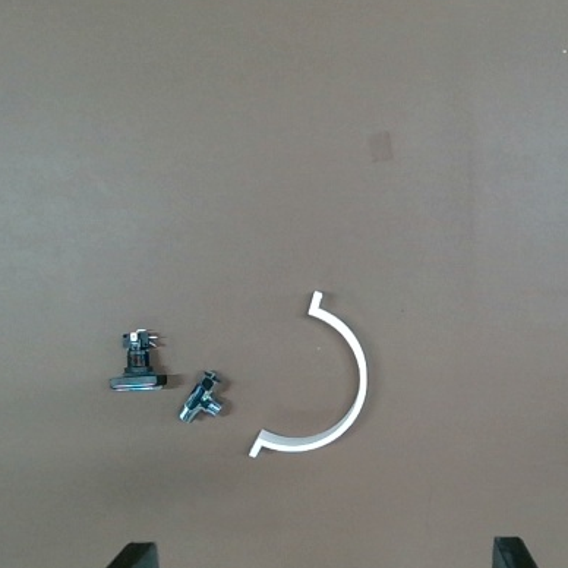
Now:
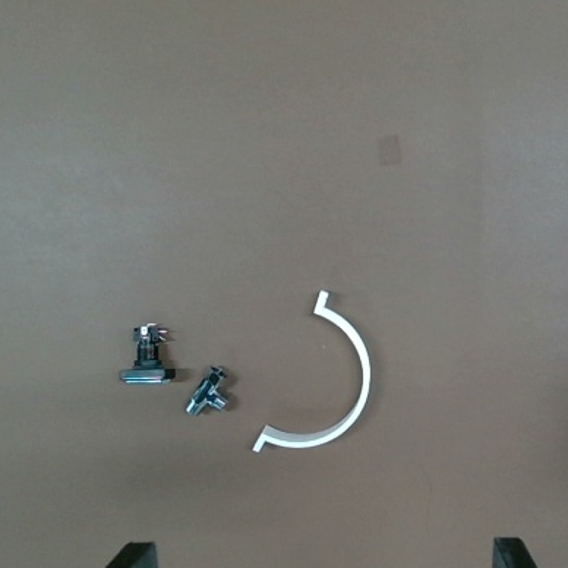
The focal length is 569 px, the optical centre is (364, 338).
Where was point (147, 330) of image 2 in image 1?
[136, 336]
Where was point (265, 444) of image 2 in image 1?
[262, 448]
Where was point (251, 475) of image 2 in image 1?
[247, 479]
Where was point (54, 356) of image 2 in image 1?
[41, 365]
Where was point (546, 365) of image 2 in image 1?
[543, 360]
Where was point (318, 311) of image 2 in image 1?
[312, 312]
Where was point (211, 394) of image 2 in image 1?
[205, 400]
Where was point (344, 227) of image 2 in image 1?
[337, 226]
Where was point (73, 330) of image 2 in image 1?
[60, 338]
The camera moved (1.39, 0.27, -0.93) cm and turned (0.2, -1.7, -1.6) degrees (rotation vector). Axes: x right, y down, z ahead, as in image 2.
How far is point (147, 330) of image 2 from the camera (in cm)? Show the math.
Match in image 1: (136, 336)
Lens distortion: small
With the camera's turn undone = (136, 336) rotated by (-0.2, 1.7, 1.6) degrees = (155, 332)
Disparity in x = 155 - 147 = 8 px, too small to triangulate
Depth ≈ 62.4 cm
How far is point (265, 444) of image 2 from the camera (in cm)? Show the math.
Match in image 1: (262, 448)
Lens distortion: small
With the camera's turn undone = (262, 448) rotated by (-0.2, 1.7, 1.6) degrees = (276, 447)
Disparity in x = 276 - 265 = 11 px
Pixels from centre = 276 - 364 = -88 px
Depth = (focal length × move right - pixels from centre × move ahead) / disparity = (569 × 1.39 - (-88) × (-0.93)) / 11 = (790.91 - 81.84) / 11 = 709.07 / 11 = 64.5 cm
